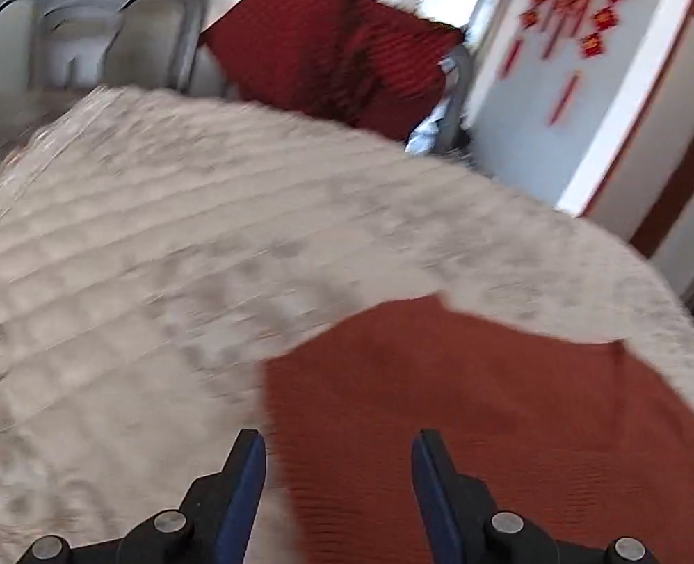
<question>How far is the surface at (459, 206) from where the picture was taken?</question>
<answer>Approximately 45.6 cm.</answer>
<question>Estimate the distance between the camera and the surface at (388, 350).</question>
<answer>Approximately 22.8 cm.</answer>
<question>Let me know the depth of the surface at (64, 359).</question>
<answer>Approximately 17.1 cm.</answer>
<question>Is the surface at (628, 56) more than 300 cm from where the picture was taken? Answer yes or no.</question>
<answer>No.</answer>
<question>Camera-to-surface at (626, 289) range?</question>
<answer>Approximately 47.6 cm.</answer>
